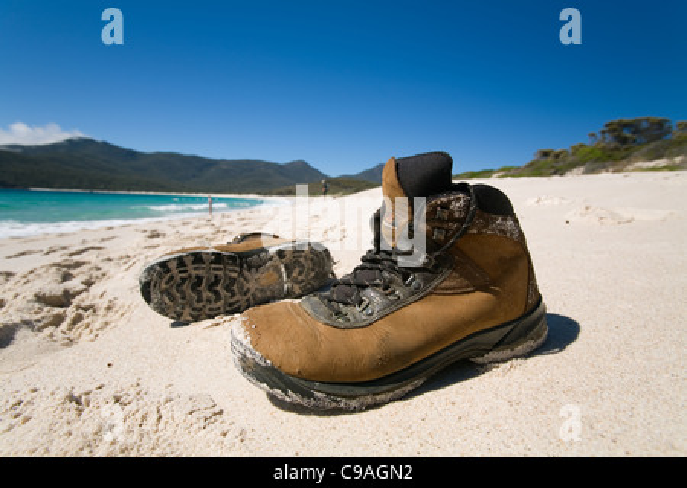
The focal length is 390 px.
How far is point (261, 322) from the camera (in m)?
0.37
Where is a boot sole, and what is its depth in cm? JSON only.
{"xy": [400, 380], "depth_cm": 36.4}
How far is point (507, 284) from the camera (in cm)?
40.8
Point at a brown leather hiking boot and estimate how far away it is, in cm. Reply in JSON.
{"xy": [403, 299], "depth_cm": 39.1}
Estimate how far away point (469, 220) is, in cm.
38.5
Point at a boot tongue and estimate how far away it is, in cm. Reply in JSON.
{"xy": [408, 188], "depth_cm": 39.0}
